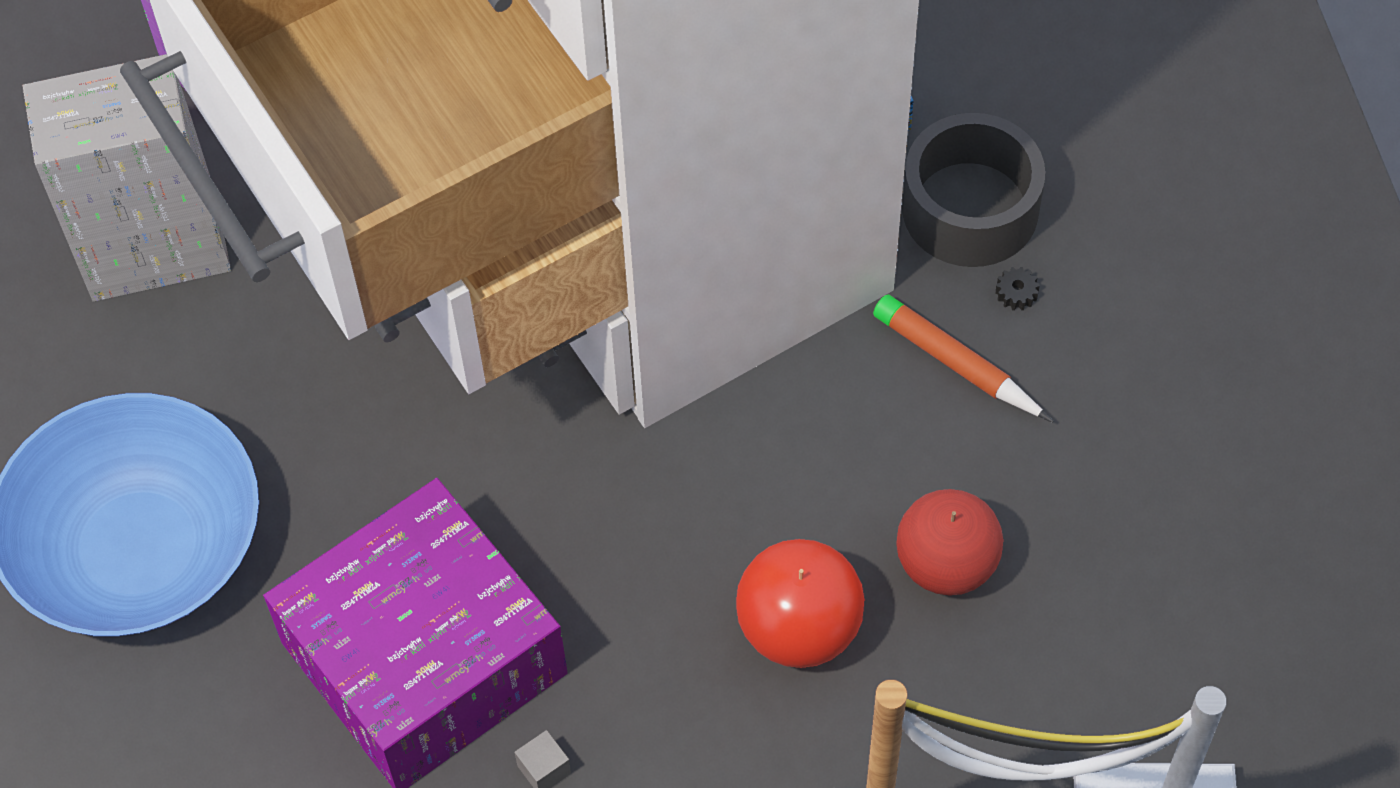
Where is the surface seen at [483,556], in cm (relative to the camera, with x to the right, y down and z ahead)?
(-13.3, 10.0, 163.4)

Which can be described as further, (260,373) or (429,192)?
(260,373)

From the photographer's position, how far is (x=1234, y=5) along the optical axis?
191.9cm

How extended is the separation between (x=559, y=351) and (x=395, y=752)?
1.075 ft

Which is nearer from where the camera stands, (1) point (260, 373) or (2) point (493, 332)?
(2) point (493, 332)

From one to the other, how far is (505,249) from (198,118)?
457 millimetres

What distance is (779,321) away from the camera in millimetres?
1748

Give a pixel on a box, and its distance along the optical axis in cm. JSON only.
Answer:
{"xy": [121, 182], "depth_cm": 170.7}

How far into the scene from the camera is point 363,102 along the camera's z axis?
1.574 m

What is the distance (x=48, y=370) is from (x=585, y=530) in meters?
0.384

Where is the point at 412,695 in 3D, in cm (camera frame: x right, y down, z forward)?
(-17.1, 18.0, 159.0)

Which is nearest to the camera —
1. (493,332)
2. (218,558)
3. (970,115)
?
(493,332)

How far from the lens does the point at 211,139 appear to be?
6.164 feet

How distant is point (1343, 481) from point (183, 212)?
778 millimetres

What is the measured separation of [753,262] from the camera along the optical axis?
65.52 inches

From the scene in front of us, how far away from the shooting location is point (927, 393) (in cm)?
176.9

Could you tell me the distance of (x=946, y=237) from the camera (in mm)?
1792

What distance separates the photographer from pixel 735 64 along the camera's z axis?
4.830 ft
